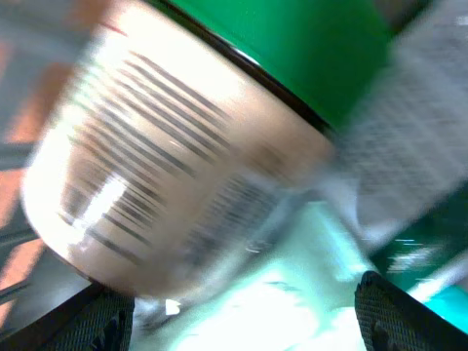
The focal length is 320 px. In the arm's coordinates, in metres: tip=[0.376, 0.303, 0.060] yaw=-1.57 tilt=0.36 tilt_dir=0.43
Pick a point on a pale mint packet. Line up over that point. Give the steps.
Pale mint packet: at (313, 263)
Going straight down, the gripper lands at: (250, 272)
Gap right in the picture: about 0.020 m
Gap up in the picture: about 0.005 m
Picture right, in the arm's axes = (cos(yaw), sin(yaw)) = (cos(-1.57), sin(-1.57)) = (0.001, -1.000)
Picture up, in the arm's axes = (-sin(yaw), cos(yaw)) = (1.000, 0.001)
Move = gap right * picture right + gap up * picture up = 0.020 * (0.001, -1.000) + 0.005 * (1.000, 0.001) = (0.005, -0.020) m
Goal = tip + move = (0.376, 0.303) + (0.005, -0.020) = (0.381, 0.283) m
Distance to move = sqrt(0.005^2 + (-0.020)^2) = 0.021 m
Lined up to begin with (within 0.02 m)? 0.021 >= 0.02, so no
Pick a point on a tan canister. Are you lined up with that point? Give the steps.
Tan canister: at (158, 167)
Going straight down, the gripper lands at: (250, 272)
Gap right in the picture: about -0.016 m
Gap up in the picture: about 0.039 m
Picture right, in the arm's axes = (cos(yaw), sin(yaw)) = (cos(-1.57), sin(-1.57)) = (0.001, -1.000)
Picture up, in the arm's axes = (-sin(yaw), cos(yaw)) = (1.000, 0.001)
Move = gap right * picture right + gap up * picture up = -0.016 * (0.001, -1.000) + 0.039 * (1.000, 0.001) = (0.039, 0.016) m
Goal = tip + move = (0.376, 0.303) + (0.039, 0.016) = (0.415, 0.319) m
Distance to move = sqrt(0.039^2 + 0.016^2) = 0.042 m
Lined up (within 0.02 m)? 0.042 >= 0.02, so no
